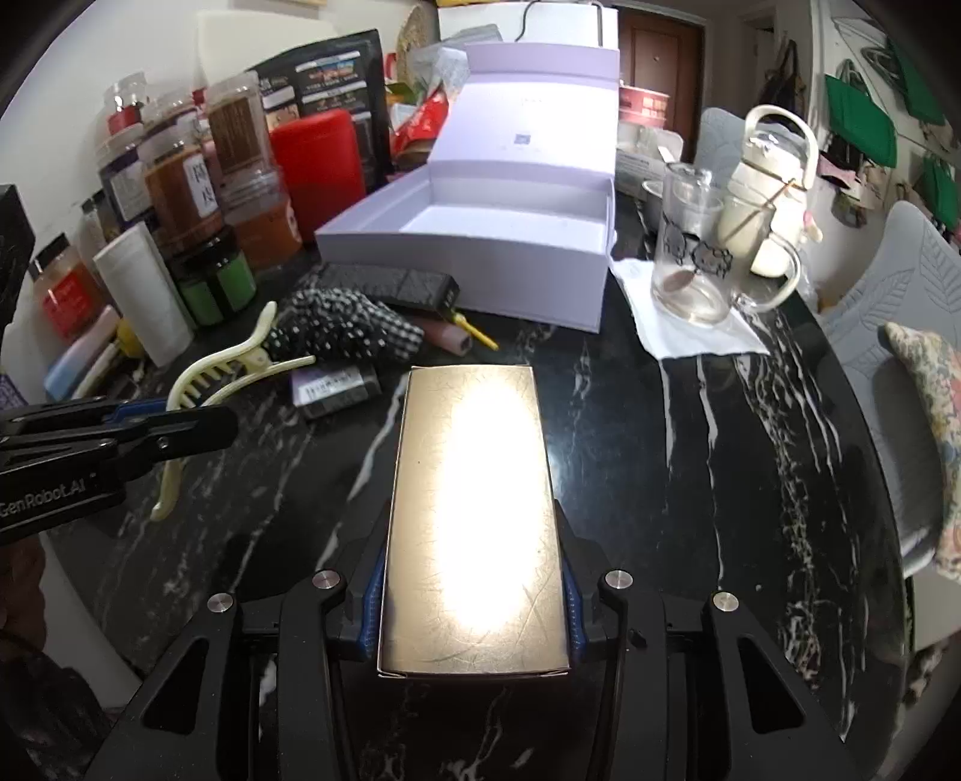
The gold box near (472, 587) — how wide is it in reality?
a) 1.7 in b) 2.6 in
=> a)
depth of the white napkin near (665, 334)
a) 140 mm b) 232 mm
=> b)
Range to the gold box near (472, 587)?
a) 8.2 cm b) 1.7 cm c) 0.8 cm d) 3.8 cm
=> a)
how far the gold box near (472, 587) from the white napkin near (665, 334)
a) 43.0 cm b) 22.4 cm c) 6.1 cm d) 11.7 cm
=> b)
